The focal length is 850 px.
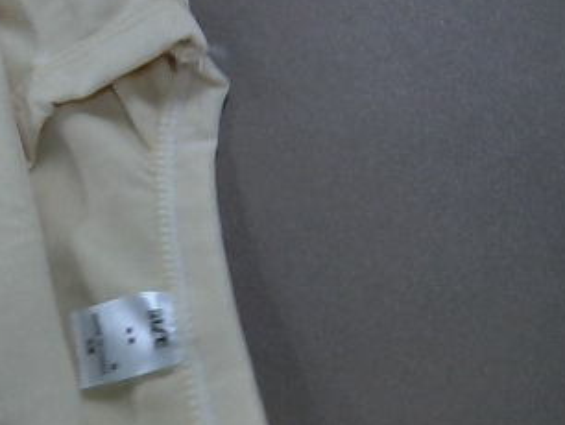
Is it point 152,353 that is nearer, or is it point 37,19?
point 152,353

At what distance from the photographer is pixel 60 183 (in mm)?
231

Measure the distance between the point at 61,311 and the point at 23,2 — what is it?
0.336ft

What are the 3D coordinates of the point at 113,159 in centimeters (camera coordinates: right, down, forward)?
(-4.6, -1.4, 23.3)

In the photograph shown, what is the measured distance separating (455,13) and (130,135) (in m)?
0.10

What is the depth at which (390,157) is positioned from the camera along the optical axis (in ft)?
0.76

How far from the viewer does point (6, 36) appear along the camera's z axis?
0.834 feet

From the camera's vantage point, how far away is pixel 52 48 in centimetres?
25.1

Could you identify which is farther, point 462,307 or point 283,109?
point 283,109

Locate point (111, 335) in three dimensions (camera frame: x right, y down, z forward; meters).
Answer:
(-0.042, 0.030, 0.205)

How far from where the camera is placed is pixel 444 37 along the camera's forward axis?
24.6 cm

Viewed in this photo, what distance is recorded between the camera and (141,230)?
221 mm

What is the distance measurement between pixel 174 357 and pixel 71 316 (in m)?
0.03

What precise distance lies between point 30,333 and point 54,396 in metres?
0.02

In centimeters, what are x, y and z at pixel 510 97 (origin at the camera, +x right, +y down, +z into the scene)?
(6.1, -3.0, 23.6)

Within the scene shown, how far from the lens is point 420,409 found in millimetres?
200

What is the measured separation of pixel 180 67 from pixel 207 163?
0.03 meters

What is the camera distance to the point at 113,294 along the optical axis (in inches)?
8.34

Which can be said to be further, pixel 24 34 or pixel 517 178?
pixel 24 34

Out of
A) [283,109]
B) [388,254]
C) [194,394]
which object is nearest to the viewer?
[194,394]

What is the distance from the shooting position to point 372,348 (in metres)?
0.21

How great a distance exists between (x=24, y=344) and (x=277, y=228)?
71 millimetres

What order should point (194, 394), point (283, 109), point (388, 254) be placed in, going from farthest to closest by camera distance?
point (283, 109) → point (388, 254) → point (194, 394)
